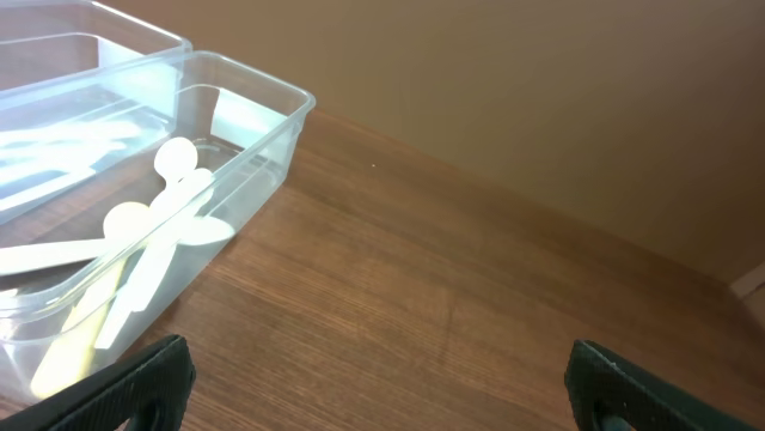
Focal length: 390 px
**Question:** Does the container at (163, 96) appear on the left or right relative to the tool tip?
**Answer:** left

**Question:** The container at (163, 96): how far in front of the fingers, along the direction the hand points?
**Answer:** about 311 millimetres

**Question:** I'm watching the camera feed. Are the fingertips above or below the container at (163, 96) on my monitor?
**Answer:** below

